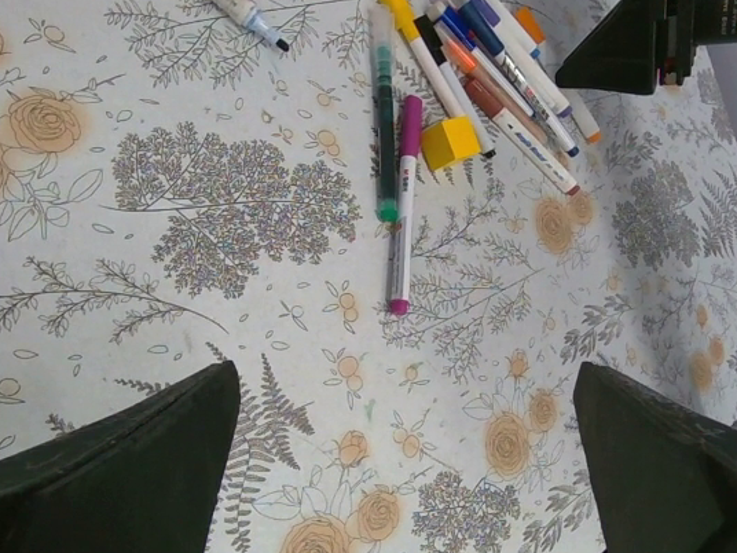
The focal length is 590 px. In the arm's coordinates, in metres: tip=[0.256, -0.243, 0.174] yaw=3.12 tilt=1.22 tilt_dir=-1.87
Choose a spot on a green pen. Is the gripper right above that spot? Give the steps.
Green pen: pixel (378, 15)
Going straight down, the gripper lands at: (202, 414)
Error right in the picture ≈ 0.085 m
Error up in the picture ≈ 0.256 m
Picture right, in the arm's axes = (cos(yaw), sin(yaw)) = (cos(3.12), sin(3.12)) = (-1.000, 0.022)
Picture up, in the arm's axes = (-sin(yaw), cos(yaw)) = (-0.022, -1.000)
Move = error right · picture right + error up · picture up = 0.085 · (-1.000, 0.022) + 0.256 · (-0.022, -1.000) = (-0.091, -0.254) m
Target = tip + move = (0.256, -0.243) + (-0.091, -0.254) = (0.165, -0.497) m
Length of the move = √((-0.091)² + (-0.254)²) = 0.270 m
Lined up (within 0.02 m)? 0.270 ≥ 0.02, so no
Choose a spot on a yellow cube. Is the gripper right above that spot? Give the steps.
Yellow cube: pixel (448, 136)
Going straight down, the gripper lands at: (202, 414)
Error right in the picture ≈ 0.126 m
Error up in the picture ≈ 0.174 m
Picture right, in the arm's axes = (cos(yaw), sin(yaw)) = (cos(3.12), sin(3.12)) = (-1.000, 0.022)
Picture up, in the arm's axes = (-sin(yaw), cos(yaw)) = (-0.022, -1.000)
Move = error right · picture right + error up · picture up = 0.126 · (-1.000, 0.022) + 0.174 · (-0.022, -1.000) = (-0.130, -0.171) m
Target = tip + move = (0.256, -0.243) + (-0.130, -0.171) = (0.126, -0.414) m
Length of the move = √((-0.130)² + (-0.171)²) = 0.215 m
Lined up (within 0.02 m)? 0.215 ≥ 0.02, so no
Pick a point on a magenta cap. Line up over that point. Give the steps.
Magenta cap: pixel (411, 106)
Going straight down, the gripper lands at: (202, 414)
Error right in the picture ≈ 0.109 m
Error up in the picture ≈ 0.195 m
Picture right, in the arm's axes = (cos(yaw), sin(yaw)) = (cos(3.12), sin(3.12)) = (-1.000, 0.022)
Picture up, in the arm's axes = (-sin(yaw), cos(yaw)) = (-0.022, -1.000)
Move = error right · picture right + error up · picture up = 0.109 · (-1.000, 0.022) + 0.195 · (-0.022, -1.000) = (-0.113, -0.193) m
Target = tip + move = (0.256, -0.243) + (-0.113, -0.193) = (0.143, -0.436) m
Length of the move = √((-0.113)² + (-0.193)²) = 0.224 m
Lined up before moving (within 0.02 m)? 0.224 ≥ 0.02, so no
